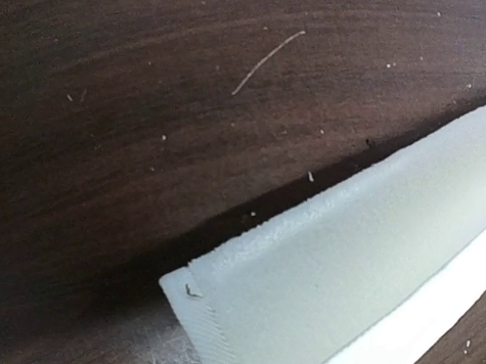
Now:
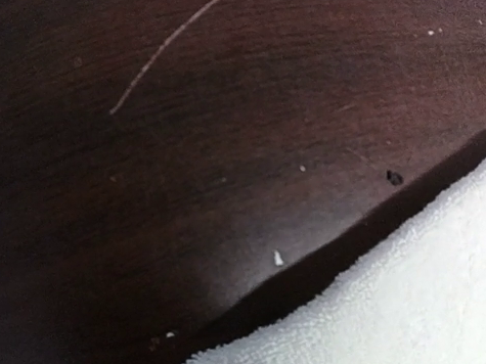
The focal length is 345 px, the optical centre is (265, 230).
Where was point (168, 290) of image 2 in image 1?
[255, 186]
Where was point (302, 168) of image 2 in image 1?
[322, 131]
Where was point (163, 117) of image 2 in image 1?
[257, 98]
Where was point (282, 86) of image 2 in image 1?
[311, 90]
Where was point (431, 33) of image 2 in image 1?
[388, 66]
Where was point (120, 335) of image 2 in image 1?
[226, 210]
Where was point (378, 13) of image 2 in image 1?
[358, 56]
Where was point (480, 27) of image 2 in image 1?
[421, 61]
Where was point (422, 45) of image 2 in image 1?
[383, 73]
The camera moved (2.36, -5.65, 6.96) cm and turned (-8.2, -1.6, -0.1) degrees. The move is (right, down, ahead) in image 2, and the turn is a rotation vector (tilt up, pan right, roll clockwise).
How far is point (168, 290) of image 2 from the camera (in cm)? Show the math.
Same point in image 1: (255, 186)
Lens distortion: small
Without the rotation = (255, 186) rotated by (8.2, 1.6, 0.1) degrees = (265, 135)
Disparity in y = 135 - 290 = -155 px
Pixels from centre = 135 - 230 = -95 px
Depth = (focal length * move down - pixels from centre * move ahead) / disparity = (345 * (-5.65) - (-95) * 6.96) / (-155) = (-1949.25 - (-661.2)) / (-155) = -1288.05 / (-155) = 8.3 cm
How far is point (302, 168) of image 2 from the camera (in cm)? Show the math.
Same point in image 1: (322, 131)
Lens distortion: small
Without the rotation = (322, 131) rotated by (8.2, 1.6, 0.1) degrees = (336, 74)
Disparity in y = 74 - 168 = -94 px
Pixels from centre = 74 - 230 = -156 px
Depth = (focal length * move down - pixels from centre * move ahead) / disparity = (345 * (-5.65) - (-156) * 6.96) / (-94) = (-1949.25 - (-1085.76)) / (-94) = -863.49 / (-94) = 9.2 cm
